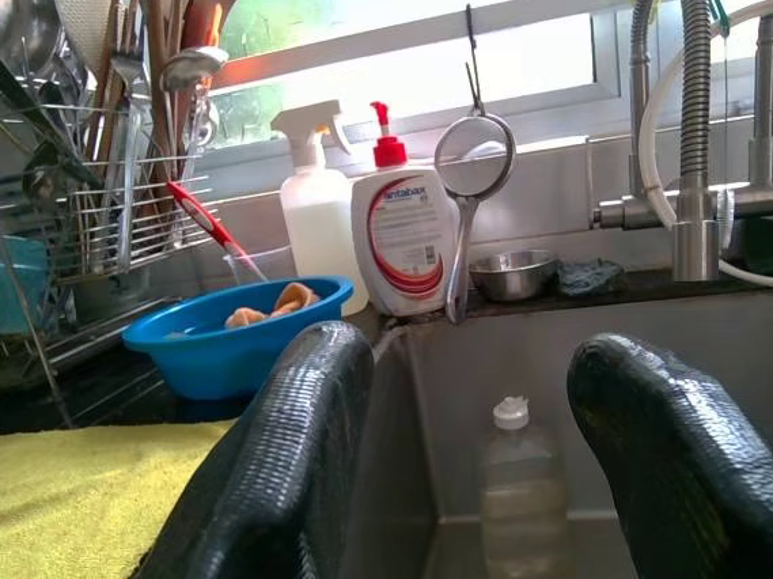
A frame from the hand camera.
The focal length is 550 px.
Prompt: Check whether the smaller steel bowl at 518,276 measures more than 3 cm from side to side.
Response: yes

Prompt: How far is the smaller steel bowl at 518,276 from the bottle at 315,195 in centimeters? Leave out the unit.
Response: 20.2

